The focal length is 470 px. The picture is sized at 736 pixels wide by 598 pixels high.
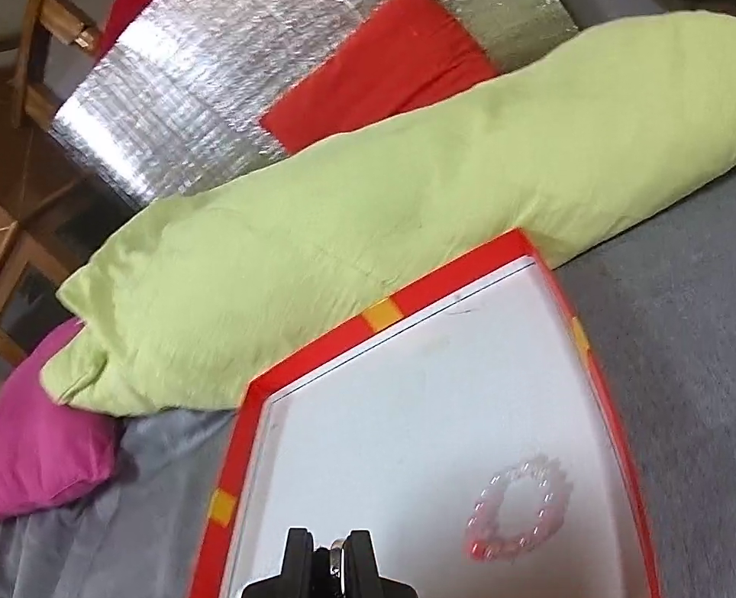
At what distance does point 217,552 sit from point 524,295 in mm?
274

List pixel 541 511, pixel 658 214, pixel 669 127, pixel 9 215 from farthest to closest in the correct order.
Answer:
pixel 9 215, pixel 658 214, pixel 669 127, pixel 541 511

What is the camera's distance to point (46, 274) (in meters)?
0.842

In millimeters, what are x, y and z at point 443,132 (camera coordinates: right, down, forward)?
(59, -131, 345)

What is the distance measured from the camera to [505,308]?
304 millimetres

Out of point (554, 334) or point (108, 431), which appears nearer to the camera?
point (554, 334)

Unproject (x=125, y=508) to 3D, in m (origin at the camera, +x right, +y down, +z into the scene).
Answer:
(-0.307, 0.251, 0.489)

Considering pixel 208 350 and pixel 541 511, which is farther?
pixel 208 350

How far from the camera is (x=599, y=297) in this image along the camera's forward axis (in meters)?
0.267

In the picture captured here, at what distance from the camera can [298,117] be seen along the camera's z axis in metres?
0.847

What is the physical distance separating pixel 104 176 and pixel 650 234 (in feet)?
3.516

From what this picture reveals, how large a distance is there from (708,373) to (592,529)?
0.319ft

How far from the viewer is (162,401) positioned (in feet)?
1.414

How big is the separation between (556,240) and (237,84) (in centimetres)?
77.7

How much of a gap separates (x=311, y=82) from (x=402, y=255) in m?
0.610

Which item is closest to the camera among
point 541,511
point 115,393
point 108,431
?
point 541,511

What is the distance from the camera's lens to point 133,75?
0.827 m

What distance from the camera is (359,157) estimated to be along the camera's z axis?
373mm

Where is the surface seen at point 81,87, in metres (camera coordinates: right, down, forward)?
(-0.596, -0.516, 0.826)

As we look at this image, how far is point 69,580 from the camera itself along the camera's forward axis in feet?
1.452

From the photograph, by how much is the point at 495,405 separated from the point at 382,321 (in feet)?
0.447

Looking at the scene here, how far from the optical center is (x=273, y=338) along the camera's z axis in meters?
0.401

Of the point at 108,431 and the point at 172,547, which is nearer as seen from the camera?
the point at 172,547
